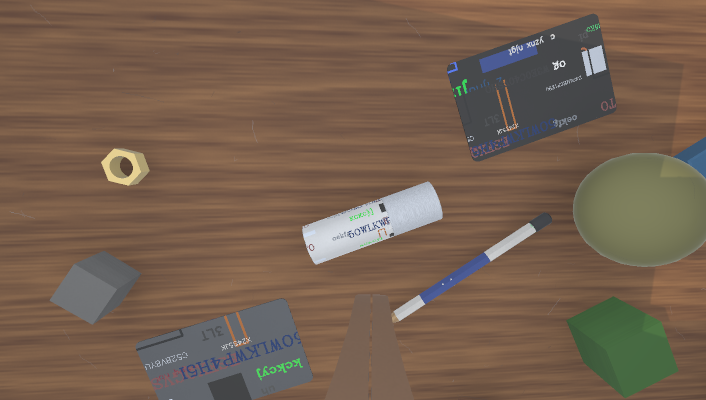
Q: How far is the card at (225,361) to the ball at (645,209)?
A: My estimate is 224 mm.
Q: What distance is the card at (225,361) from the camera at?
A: Roughly 203 mm.
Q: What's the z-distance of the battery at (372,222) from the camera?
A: Roughly 175 mm.
